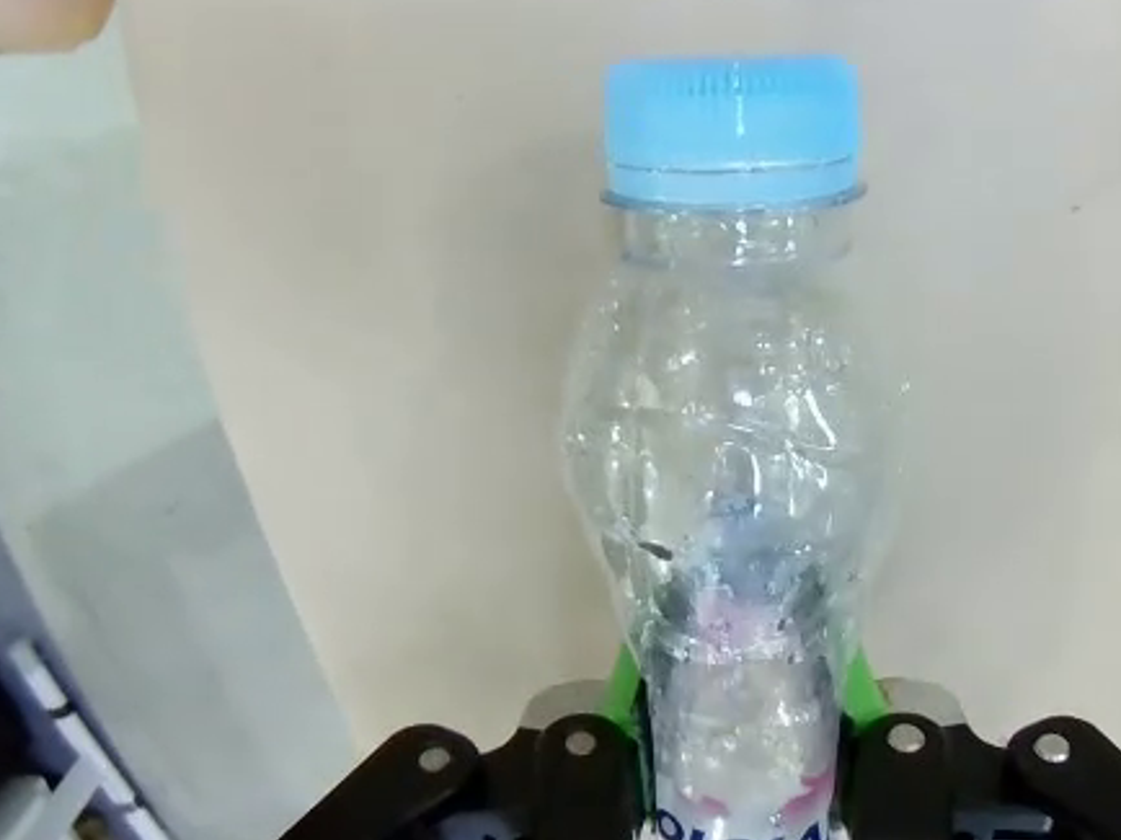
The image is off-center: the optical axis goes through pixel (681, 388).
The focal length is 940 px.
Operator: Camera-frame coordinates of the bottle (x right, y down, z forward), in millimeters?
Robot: (4, 5, 102)
